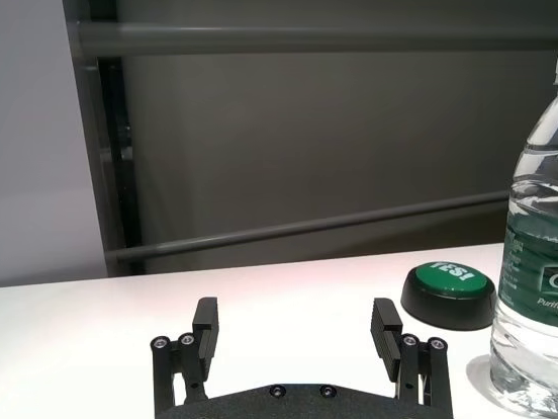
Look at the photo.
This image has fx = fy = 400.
Query: What's the distance between the point at 274,265 and the green push button at 447,288?
Result: Estimated: 229mm.
Query: camera to the point at 212,72 distance pls
Result: The point at 212,72 sits about 845mm away.
Query: Tell which is farther away: the green push button at 447,288 or the point at 458,127.
Result: That would be the point at 458,127.
Query: Report the depth value at the point at 274,265.
Result: It's roughly 525mm from the lens.
Query: depth from camera for the point at 112,306
Result: 439mm.
Query: The point at 59,120 nearer to the lens than the point at 155,199?
Result: yes
Query: camera to the point at 452,56 distance pls
Result: 986mm, roughly.
